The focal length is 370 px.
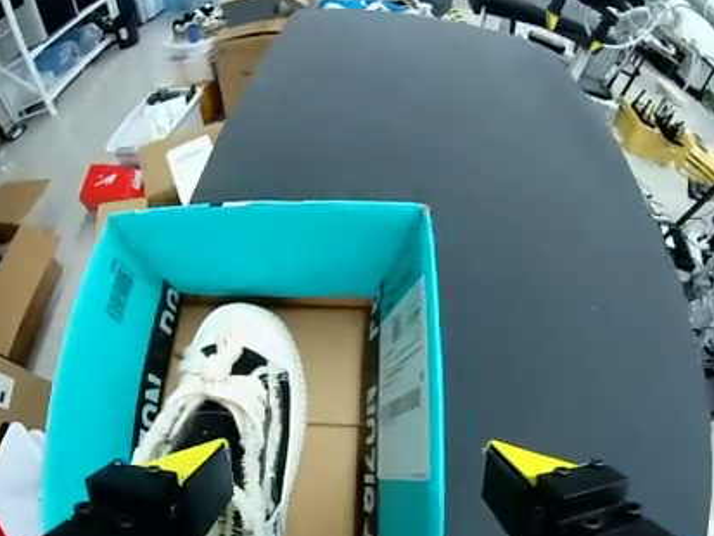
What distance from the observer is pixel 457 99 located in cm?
54.8

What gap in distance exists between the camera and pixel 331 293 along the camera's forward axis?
12.12 inches

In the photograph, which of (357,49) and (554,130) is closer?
(554,130)

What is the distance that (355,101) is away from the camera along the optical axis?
0.522 metres

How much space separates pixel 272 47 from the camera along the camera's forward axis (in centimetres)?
63.3

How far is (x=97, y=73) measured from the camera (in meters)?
2.142

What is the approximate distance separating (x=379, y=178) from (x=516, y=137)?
25.1 cm

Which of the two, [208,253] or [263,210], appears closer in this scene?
[263,210]

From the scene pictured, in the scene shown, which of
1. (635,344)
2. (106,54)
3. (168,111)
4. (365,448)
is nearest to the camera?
(365,448)

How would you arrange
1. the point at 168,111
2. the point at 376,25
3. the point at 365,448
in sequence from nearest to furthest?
the point at 365,448 → the point at 376,25 → the point at 168,111

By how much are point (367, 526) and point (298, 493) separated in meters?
0.062

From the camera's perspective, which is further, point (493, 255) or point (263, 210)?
point (493, 255)

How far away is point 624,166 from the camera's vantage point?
1.707ft

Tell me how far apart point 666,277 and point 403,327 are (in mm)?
468

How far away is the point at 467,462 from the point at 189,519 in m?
0.269

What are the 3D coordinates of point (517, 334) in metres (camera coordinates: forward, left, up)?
(0.339, -0.162, -0.064)

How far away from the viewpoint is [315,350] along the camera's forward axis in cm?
30.3

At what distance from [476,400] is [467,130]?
1.263 feet

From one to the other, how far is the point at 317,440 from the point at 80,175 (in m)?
1.990

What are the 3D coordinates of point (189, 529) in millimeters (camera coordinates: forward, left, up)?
(68, 44, -65)

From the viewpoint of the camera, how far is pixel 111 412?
7.59 inches

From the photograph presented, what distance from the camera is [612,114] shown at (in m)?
1.655

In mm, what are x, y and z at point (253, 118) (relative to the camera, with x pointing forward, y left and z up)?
(494, 150, 224)
